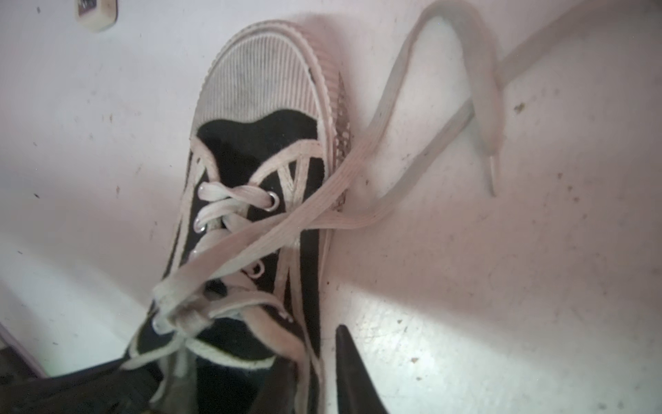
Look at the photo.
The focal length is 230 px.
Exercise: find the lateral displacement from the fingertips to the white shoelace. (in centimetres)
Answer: Roughly 3.9 cm to the left.
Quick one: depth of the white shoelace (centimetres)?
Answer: The white shoelace sits about 9.5 cm away.
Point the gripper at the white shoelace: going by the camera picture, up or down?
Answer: Head up to aim at the white shoelace.
